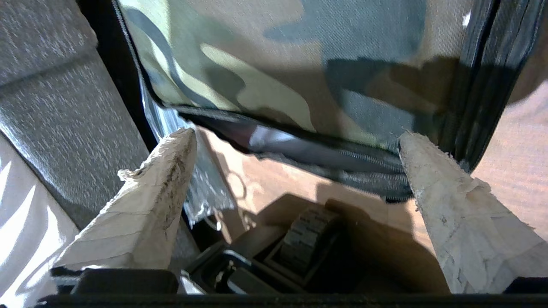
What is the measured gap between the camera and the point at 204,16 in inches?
8.65

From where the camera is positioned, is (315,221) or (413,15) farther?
(315,221)

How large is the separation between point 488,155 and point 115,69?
0.696m

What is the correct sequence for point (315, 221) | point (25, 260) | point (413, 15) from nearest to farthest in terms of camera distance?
1. point (413, 15)
2. point (315, 221)
3. point (25, 260)

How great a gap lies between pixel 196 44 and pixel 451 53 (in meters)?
0.195

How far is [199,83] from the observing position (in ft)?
0.886

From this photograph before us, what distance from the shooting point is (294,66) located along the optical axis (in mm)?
199

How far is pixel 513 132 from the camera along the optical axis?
0.908 ft

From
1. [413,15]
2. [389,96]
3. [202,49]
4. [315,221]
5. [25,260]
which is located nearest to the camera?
[413,15]

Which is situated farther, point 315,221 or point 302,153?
point 315,221

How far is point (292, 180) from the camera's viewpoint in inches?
21.81

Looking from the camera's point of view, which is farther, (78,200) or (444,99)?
(78,200)

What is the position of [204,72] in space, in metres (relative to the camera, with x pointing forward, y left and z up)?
(0.257, 0.066, 0.077)

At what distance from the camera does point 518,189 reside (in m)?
0.301

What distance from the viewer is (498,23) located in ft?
0.394

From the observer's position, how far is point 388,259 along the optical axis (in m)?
0.489

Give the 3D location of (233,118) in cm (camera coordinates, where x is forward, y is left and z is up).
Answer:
(27.0, 4.1, 3.7)

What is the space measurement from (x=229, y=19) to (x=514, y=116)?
28.4 centimetres

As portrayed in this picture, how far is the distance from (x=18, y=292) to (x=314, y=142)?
0.715 m

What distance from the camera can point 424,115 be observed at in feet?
0.541

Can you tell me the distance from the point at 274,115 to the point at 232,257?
0.944ft

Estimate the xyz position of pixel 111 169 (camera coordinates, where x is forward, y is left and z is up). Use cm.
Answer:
(64.3, 38.4, -3.2)

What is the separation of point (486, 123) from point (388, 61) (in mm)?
63
